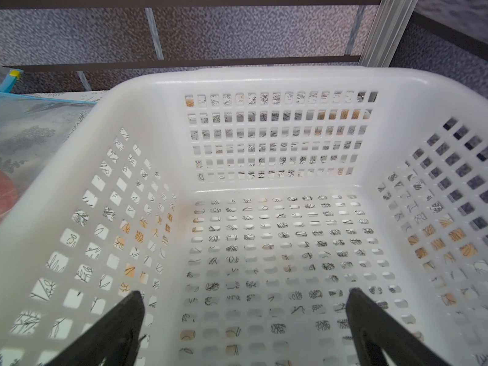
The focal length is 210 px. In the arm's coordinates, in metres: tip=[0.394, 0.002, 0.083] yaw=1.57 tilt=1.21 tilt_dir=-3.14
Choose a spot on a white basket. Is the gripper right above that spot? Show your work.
White basket: at (263, 82)
Going straight down, the gripper lands at: (244, 336)
Gap right in the image ≈ 0.016 m
Gap up in the image ≈ 0.153 m
Image right, in the arm's axes = (cos(yaw), sin(yaw)) = (cos(1.57), sin(1.57)) = (0.001, 1.000)
Image up, in the arm's axes = (-sin(yaw), cos(yaw)) = (-1.000, 0.001)
Move = gap right * image right + gap up * image up = 0.016 * (0.001, 1.000) + 0.153 * (-1.000, 0.001) = (-0.153, 0.016) m
New position = tip + move = (0.394, 0.002) + (-0.153, 0.016) = (0.241, 0.018) m
Distance to move = sqrt((-0.153)^2 + 0.016^2) = 0.154 m
Lined up (within 0.02 m)? 0.154 >= 0.02, so no
